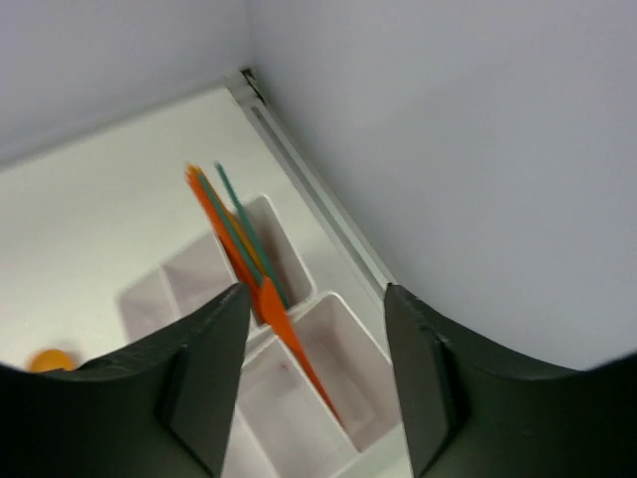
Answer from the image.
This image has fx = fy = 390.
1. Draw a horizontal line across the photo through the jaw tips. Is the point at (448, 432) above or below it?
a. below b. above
a
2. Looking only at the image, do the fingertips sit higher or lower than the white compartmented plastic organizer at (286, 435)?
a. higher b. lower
a
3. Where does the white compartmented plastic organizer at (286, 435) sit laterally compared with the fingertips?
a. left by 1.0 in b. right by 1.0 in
a
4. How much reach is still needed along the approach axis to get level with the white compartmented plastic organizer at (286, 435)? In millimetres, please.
11 mm
